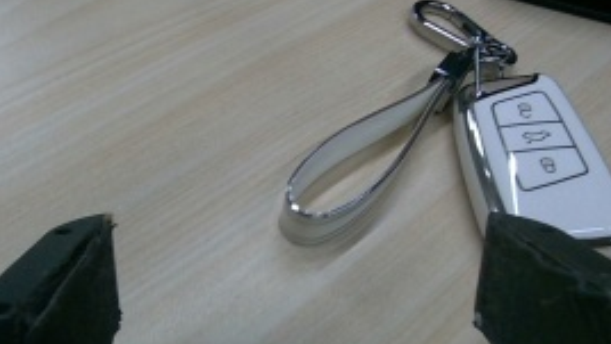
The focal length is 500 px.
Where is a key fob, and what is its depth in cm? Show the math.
Location: (532, 165)
Opposite edges: (468, 185), (596, 149)
Size in pixels = √((596 − 468)² + (185 − 149)²) = 133 px
True size ≈ 3.9 cm
Distance from the camera = focal length × true size ÷ size in pixels = 500 × 3.9 ÷ 133 = 14.7 cm
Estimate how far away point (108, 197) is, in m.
0.151
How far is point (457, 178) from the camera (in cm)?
16.1
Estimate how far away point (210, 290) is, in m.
0.136
